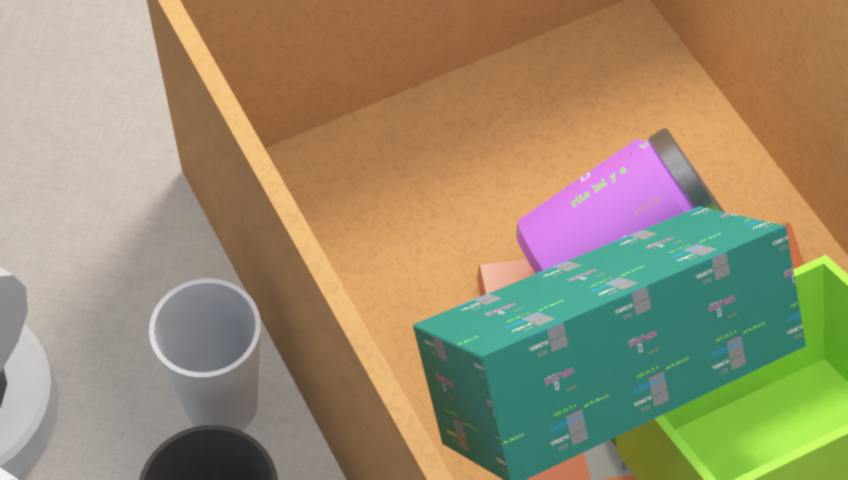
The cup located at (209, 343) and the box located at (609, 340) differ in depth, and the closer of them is the box.
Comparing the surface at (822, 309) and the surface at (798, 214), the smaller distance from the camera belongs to the surface at (822, 309).
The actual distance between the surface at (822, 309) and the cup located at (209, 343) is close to 0.39 meters.
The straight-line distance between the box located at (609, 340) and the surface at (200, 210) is 0.41 meters.
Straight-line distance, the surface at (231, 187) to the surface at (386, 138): 0.21 meters.
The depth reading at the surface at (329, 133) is 1.09 meters.
